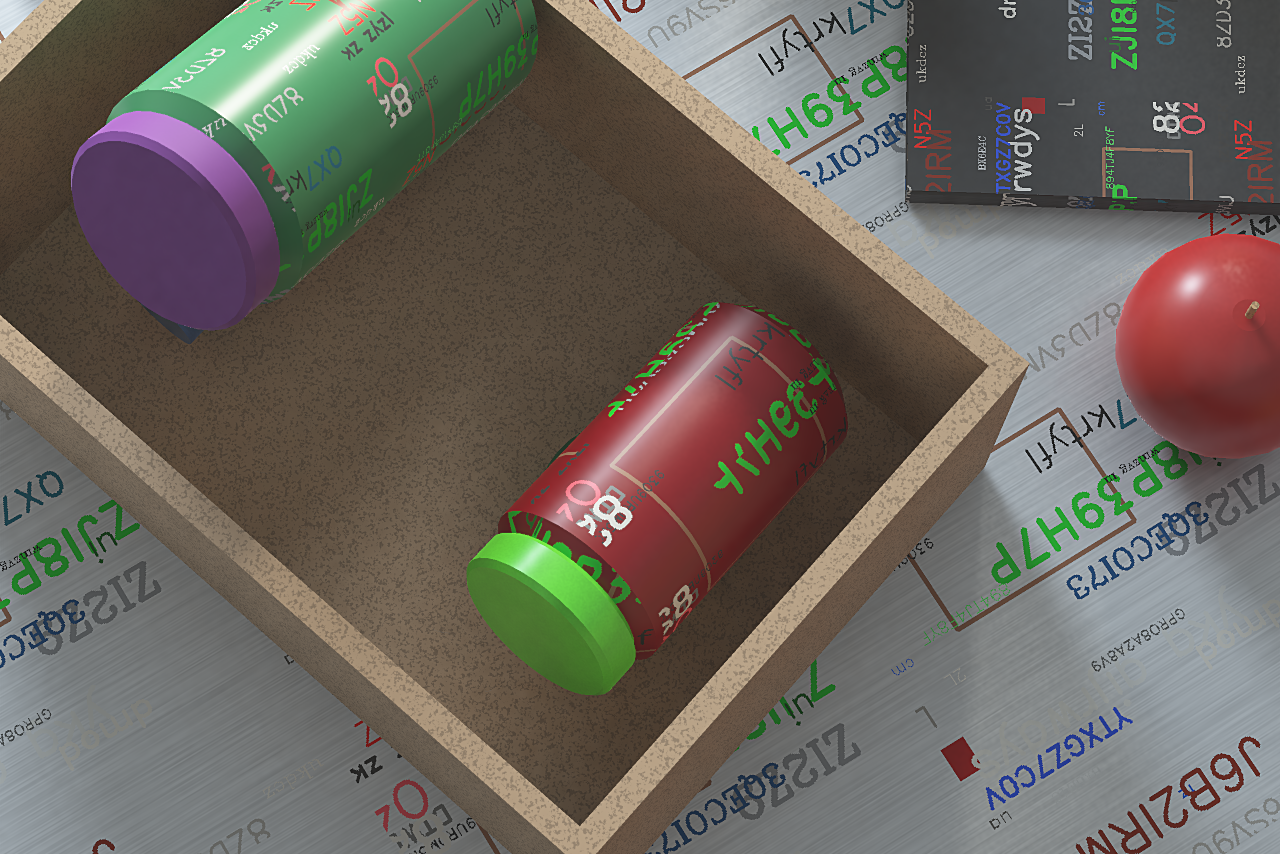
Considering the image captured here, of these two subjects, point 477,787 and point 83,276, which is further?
point 83,276

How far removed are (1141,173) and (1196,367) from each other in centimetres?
9.9

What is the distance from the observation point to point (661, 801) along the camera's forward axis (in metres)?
0.95

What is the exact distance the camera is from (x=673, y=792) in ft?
3.16

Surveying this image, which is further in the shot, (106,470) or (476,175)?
(476,175)

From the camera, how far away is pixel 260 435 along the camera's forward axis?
3.466 feet

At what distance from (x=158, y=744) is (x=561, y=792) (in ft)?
0.43

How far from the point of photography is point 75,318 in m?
1.07

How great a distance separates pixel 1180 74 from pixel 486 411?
0.26m

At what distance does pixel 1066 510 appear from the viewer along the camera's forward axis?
3.460ft

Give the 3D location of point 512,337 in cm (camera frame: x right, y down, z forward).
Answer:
(-4.3, -3.0, 106.6)

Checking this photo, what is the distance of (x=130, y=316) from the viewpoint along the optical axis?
42.01 inches

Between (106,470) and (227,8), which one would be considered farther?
(227,8)

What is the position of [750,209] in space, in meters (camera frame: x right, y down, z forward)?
(0.034, -0.068, 0.990)

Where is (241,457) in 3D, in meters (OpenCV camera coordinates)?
(-0.132, 0.010, 1.054)

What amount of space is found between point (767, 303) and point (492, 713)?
164 mm

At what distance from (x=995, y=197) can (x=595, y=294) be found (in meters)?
0.14

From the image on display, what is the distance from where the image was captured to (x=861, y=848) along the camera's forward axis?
1.02 metres

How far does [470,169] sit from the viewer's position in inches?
42.60

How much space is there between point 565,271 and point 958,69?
0.15 meters

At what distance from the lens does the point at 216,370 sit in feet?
3.48
